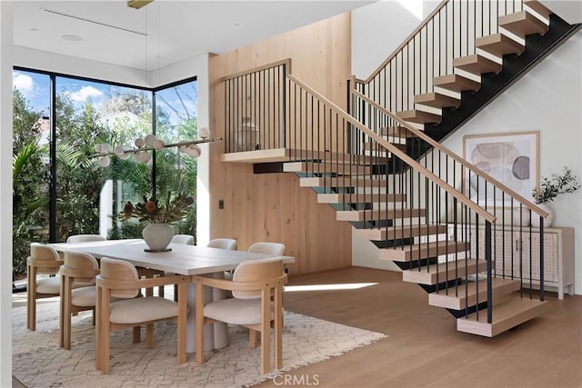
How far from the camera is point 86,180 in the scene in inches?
269

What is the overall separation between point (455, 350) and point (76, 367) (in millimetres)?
2894

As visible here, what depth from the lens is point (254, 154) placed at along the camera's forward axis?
6.12 m

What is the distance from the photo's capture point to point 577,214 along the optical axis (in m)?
6.12

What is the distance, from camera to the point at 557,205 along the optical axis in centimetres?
625

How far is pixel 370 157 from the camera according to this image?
233 inches

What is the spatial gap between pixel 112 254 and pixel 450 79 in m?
4.34

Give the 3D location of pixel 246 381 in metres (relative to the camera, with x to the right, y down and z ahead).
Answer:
(-0.30, 1.26, 3.29)

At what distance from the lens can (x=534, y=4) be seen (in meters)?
5.46

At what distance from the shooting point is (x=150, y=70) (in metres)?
7.54

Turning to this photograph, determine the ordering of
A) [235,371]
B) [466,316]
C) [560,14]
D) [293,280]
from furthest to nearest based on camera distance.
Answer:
[293,280], [560,14], [466,316], [235,371]

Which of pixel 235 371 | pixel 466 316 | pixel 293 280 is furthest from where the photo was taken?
pixel 293 280

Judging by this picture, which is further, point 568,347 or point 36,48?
point 36,48

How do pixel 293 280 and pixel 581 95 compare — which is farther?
pixel 293 280

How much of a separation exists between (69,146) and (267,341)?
4.63m

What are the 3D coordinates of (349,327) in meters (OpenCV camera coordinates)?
(0.55, 1.25, 4.60)

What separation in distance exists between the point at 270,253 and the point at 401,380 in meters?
1.70

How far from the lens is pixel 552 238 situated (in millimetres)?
5836

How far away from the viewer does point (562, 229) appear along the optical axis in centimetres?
584

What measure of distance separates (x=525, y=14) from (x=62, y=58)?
5775 mm

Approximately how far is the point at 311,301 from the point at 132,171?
3.39m

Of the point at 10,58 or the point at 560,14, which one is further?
the point at 560,14

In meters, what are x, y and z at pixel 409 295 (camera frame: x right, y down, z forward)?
(1.46, 1.25, 6.03)
